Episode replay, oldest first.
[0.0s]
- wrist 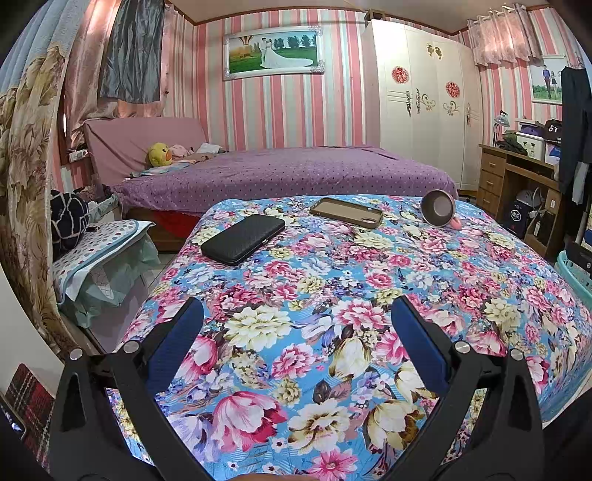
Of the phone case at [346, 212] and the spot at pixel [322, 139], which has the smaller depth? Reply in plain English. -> The closer one is the phone case at [346, 212].
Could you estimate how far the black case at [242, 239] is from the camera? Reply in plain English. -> It's 370 mm away.
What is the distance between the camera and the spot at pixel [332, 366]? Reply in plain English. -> Roughly 176 mm.
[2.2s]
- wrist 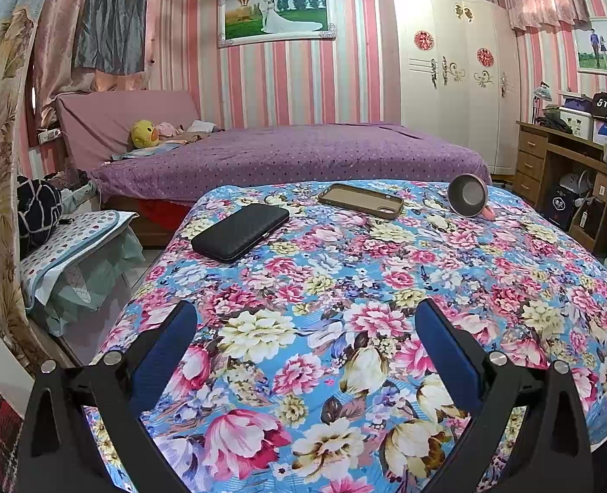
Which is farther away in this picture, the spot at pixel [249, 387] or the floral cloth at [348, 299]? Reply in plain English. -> Probably the floral cloth at [348, 299].
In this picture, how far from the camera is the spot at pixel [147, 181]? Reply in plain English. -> Close to 1093 mm.
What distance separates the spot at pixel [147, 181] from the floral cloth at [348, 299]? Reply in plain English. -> Just about 1204 mm.
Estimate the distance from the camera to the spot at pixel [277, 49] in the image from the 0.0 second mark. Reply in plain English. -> The depth is 2251 mm.
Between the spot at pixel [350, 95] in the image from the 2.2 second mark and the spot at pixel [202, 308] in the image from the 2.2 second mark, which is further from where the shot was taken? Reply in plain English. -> The more distant is the spot at pixel [350, 95] in the image from the 2.2 second mark.
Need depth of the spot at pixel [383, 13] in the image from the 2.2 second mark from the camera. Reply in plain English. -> I'd say 1969 mm.
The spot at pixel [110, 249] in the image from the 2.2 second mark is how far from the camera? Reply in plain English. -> That's 562 mm.
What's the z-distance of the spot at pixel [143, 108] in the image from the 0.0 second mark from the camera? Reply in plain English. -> 1456 mm from the camera.
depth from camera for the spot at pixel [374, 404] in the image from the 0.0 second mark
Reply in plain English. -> Roughly 137 mm from the viewpoint.
